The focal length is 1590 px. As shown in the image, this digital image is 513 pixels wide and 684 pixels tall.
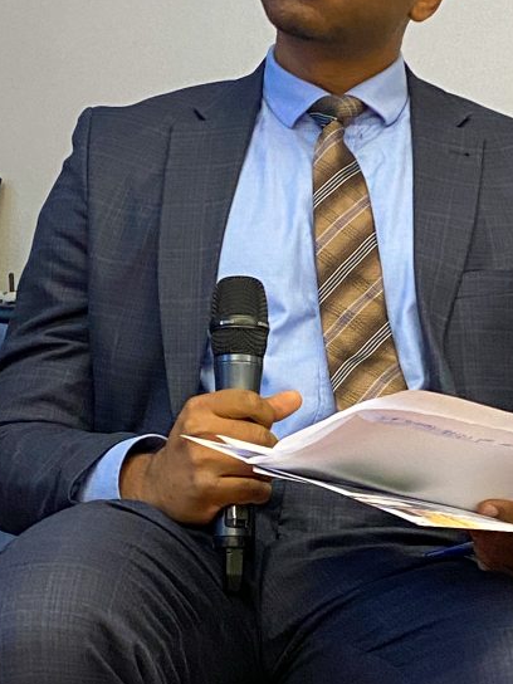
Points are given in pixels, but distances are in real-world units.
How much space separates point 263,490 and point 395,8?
63cm

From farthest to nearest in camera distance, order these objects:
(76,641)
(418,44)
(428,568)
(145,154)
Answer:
1. (418,44)
2. (145,154)
3. (428,568)
4. (76,641)

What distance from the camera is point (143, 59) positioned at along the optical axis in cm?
273

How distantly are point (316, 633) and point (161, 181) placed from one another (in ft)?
1.66

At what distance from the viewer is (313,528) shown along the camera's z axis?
150 cm

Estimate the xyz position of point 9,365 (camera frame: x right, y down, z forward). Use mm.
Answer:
(-249, 24, 1613)

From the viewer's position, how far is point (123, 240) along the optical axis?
63.4 inches

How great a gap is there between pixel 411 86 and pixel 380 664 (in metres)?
0.72

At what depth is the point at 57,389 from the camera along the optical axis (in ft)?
5.16

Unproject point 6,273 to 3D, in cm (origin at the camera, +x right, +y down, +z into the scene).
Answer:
(-45, -12, 288)

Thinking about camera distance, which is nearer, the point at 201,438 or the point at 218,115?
the point at 201,438

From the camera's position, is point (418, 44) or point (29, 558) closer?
point (29, 558)

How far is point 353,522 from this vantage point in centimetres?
151

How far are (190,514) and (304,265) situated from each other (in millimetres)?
359

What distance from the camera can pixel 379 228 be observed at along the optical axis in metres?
1.65

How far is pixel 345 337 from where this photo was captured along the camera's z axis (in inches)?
62.0

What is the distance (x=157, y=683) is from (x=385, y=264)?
0.55 metres

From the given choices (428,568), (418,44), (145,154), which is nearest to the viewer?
(428,568)

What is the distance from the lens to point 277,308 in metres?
1.59

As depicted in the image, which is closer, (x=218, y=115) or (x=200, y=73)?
(x=218, y=115)

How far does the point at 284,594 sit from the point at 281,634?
0.04 meters

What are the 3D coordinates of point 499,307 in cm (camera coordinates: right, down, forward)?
(24, -3, 159)

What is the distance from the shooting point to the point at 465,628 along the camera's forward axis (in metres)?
1.28
